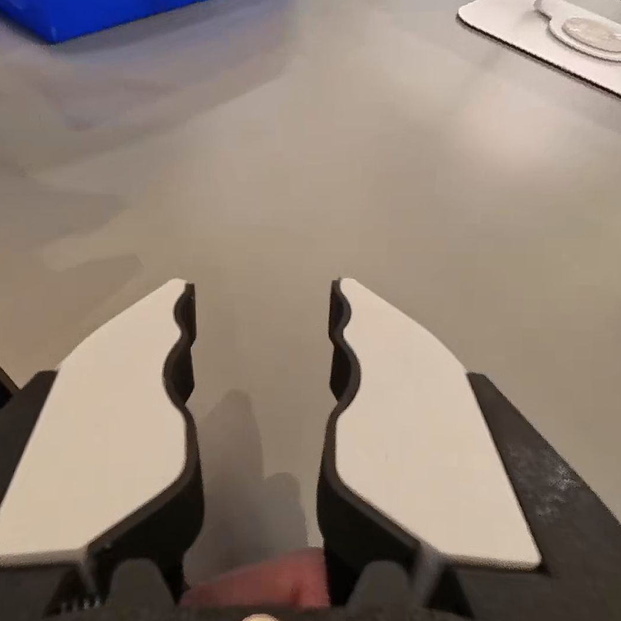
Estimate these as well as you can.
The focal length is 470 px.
Prompt: depth of the spot at <170, 235>
Measure in millimeters.
Response: 222

Prompt: the depth at the spot at <233, 120> (millimeters)?
Response: 292

Prompt: Find out if the spot at <510, 616> is farther than 100 mm from the camera
Response: No

Prompt: depth of the spot at <364, 6>
Measure in millimeters.
Response: 447

